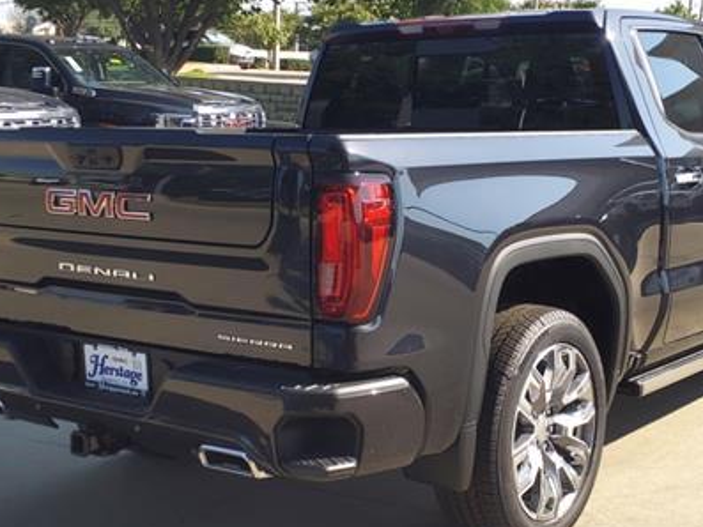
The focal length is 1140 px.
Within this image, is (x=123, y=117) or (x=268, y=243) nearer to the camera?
(x=268, y=243)

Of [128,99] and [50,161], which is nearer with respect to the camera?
[50,161]

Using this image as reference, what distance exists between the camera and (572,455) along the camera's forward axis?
4.18m

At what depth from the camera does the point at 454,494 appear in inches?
153

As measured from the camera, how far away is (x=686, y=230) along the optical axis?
4.72 m

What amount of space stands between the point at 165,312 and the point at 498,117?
6.35 ft

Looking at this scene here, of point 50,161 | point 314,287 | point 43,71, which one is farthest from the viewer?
point 43,71

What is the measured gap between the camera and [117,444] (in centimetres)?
396

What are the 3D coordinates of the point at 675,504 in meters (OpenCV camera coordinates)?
(1.28, 0.95, 4.51)

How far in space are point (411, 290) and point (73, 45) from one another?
460 inches

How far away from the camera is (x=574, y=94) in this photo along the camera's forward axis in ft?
15.7

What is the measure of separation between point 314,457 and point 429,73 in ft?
7.50

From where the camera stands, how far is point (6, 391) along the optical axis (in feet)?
13.3

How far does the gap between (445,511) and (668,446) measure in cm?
165

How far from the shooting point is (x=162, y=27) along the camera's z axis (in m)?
23.3

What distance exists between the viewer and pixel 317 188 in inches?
129

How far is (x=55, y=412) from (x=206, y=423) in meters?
0.74

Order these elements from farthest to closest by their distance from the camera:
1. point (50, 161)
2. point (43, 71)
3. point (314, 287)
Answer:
1. point (43, 71)
2. point (50, 161)
3. point (314, 287)

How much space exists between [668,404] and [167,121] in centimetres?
851

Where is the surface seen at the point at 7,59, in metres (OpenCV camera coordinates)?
(-4.12, -2.46, 13.79)

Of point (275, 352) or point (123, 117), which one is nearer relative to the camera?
point (275, 352)

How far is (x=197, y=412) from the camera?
11.5 ft

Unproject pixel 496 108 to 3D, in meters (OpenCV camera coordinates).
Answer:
(0.63, -0.68, 4.94)
